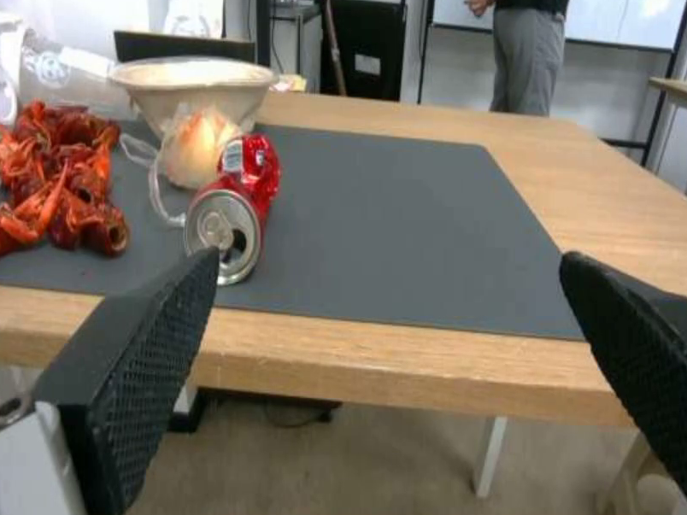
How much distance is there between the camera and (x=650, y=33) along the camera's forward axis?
2341 millimetres

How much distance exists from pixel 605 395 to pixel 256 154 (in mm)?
300

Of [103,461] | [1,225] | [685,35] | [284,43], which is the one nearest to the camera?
[103,461]

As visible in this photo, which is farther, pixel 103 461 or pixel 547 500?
pixel 547 500

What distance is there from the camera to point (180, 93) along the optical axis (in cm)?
46.5

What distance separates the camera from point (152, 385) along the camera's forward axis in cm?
7.9

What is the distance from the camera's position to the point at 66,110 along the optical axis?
0.526 meters

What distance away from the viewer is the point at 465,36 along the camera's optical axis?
269.0 centimetres

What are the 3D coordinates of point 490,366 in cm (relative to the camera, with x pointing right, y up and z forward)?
(8.7, -4.9, 24.4)

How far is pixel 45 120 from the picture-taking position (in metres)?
0.467

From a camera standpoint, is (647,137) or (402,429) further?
(647,137)

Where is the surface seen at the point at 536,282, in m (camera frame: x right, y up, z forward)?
(0.149, -0.015, 0.316)

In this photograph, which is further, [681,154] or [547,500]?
[681,154]

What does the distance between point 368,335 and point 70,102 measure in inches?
19.66

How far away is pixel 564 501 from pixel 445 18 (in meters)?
1.989

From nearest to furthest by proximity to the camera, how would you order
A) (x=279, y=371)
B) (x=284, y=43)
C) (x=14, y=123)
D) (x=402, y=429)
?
(x=279, y=371) → (x=14, y=123) → (x=402, y=429) → (x=284, y=43)

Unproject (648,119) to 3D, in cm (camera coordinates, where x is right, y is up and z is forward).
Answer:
(204.7, 69.4, 267.6)

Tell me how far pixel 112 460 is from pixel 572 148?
2.364ft

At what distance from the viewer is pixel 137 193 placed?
0.410 m

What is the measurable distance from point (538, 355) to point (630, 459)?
3.174ft

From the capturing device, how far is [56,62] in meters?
0.525

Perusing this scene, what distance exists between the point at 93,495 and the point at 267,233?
0.296 m

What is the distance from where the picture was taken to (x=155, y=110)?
1.564 feet
